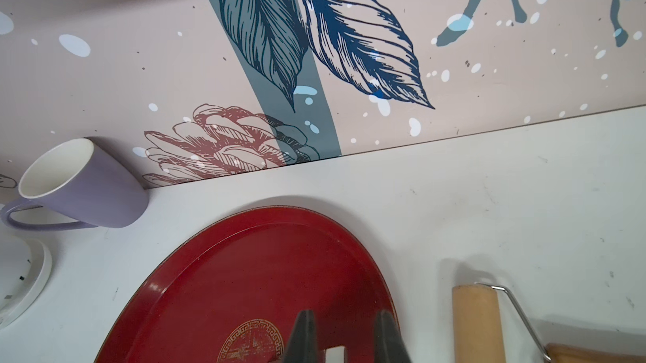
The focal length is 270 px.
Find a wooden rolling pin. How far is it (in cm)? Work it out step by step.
Position in the image: (479, 343)
Edges: (454, 350), (503, 348)
Span in the image = sqrt((503 - 454)^2 + (350 - 348)^2) = 49 px
True span ≈ 3.8 cm
Distance = focal length * true span / span in the image = 270 * 3.8 / 49 = 20.9 cm
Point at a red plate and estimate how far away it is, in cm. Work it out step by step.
Position in the image: (205, 323)
Edges: (120, 315), (392, 302)
Span in the image = sqrt((392 - 120)^2 + (315 - 302)^2) = 272 px
True span ≈ 28.9 cm
Distance = focal length * true span / span in the image = 270 * 28.9 / 272 = 28.7 cm
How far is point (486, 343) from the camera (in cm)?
21.4
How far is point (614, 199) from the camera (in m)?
0.30
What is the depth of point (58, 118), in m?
0.33
